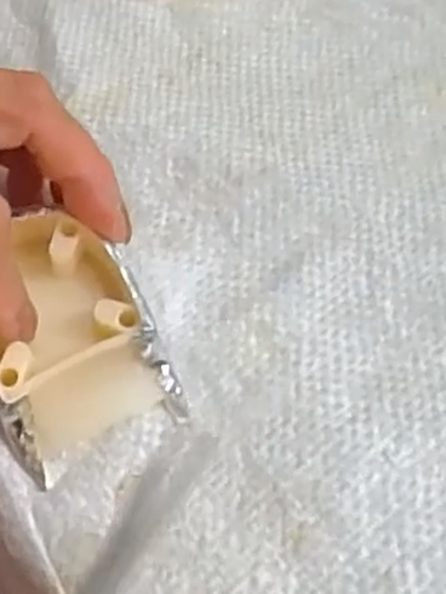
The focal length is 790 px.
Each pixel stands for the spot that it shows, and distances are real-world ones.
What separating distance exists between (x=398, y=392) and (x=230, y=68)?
0.400ft

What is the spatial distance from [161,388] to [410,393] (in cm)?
6.7

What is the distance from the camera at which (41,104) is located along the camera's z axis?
190mm

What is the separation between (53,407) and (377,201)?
0.375 feet

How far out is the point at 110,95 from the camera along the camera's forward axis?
255 millimetres

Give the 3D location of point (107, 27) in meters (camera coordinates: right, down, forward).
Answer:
(-0.041, -0.097, 0.271)

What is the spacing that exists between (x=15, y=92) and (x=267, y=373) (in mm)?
102

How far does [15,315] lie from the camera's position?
20.2 centimetres

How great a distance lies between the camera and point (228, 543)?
0.208 metres

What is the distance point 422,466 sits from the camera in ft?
0.719

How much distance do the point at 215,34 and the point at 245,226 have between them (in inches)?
3.18

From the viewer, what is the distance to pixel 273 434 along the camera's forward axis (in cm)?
21.9

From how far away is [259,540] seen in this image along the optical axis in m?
0.209

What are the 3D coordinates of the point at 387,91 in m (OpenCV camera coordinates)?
(0.056, -0.071, 0.272)

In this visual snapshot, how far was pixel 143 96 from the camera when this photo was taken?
258 millimetres

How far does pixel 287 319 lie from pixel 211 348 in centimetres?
2.3

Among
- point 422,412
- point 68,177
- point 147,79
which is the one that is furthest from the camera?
point 147,79

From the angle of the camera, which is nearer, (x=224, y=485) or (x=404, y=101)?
(x=224, y=485)

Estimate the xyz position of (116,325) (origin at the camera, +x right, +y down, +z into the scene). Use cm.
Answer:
(-2.8, 0.7, 21.0)

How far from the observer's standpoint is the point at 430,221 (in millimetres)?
247

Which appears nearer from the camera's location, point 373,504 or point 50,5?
point 373,504

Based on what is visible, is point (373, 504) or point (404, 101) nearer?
point (373, 504)

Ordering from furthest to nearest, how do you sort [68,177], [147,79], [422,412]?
[147,79]
[422,412]
[68,177]
